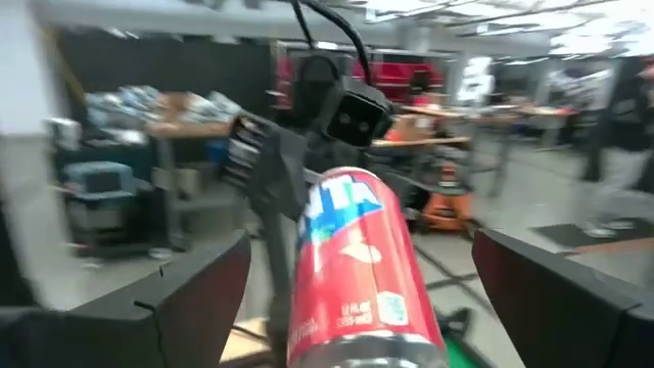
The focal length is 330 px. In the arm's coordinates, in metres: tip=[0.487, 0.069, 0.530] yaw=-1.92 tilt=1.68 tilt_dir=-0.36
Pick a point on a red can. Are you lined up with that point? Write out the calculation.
Red can: at (362, 312)
Where the gripper would land if lowered straight down: (363, 313)
Gap right in the picture ≈ 0.000 m
Gap up in the picture ≈ 0.001 m
Picture right, in the arm's axes = (cos(yaw), sin(yaw)) = (cos(-1.92), sin(-1.92)) = (-0.342, -0.940)
Picture up, in the arm's axes = (-sin(yaw), cos(yaw)) = (0.940, -0.342)
Move = gap right × picture right + gap up × picture up = 0.000 × (-0.342, -0.940) + 0.001 × (0.940, -0.342) = (0.001, 0.000) m
Target = tip + move = (0.487, 0.069) + (0.001, 0.000) = (0.488, 0.069) m
Distance to move = √(0.001² + 0.000²) = 0.001 m
Lined up (within 0.02 m)? 0.001 < 0.02, so yes
